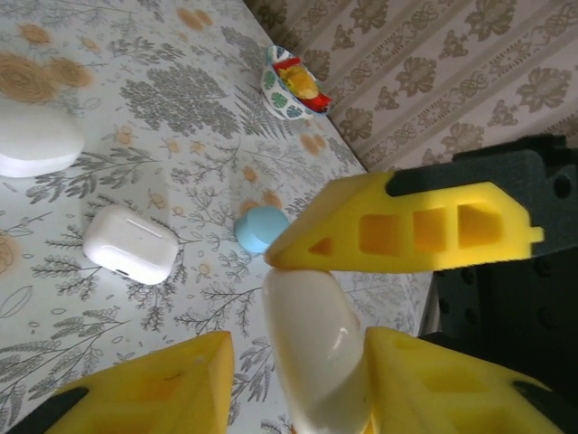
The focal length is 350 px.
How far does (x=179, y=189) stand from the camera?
0.310 metres

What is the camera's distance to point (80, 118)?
0.901 ft

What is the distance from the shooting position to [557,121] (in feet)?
1.789

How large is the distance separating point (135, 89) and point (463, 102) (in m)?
0.518

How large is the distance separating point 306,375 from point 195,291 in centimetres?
21.0

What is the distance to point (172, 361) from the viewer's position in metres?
0.073

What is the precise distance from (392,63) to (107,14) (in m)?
0.462

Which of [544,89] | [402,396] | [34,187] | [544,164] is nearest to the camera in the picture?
[402,396]

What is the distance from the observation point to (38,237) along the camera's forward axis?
8.32 inches

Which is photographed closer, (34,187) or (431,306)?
(34,187)

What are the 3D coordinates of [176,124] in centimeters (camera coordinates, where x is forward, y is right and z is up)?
(35.0, -11.5, 9.3)

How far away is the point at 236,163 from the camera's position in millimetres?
387

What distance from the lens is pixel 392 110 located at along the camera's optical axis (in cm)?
65.2

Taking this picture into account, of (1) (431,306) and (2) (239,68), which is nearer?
(2) (239,68)

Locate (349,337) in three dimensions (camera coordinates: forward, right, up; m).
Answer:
(0.081, 0.013, -0.028)

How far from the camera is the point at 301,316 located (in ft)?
0.266

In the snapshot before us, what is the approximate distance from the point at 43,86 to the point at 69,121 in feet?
0.193

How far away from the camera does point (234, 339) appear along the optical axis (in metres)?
0.273

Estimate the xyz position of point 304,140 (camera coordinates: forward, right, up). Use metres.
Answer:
(0.538, 0.019, 0.117)

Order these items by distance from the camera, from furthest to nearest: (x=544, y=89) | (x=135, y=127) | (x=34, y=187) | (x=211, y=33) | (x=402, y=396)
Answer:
(x=544, y=89) > (x=211, y=33) > (x=135, y=127) > (x=34, y=187) > (x=402, y=396)

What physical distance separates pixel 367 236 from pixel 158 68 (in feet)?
1.206

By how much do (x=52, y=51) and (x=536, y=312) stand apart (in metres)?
0.368

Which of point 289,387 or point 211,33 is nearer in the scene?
point 289,387
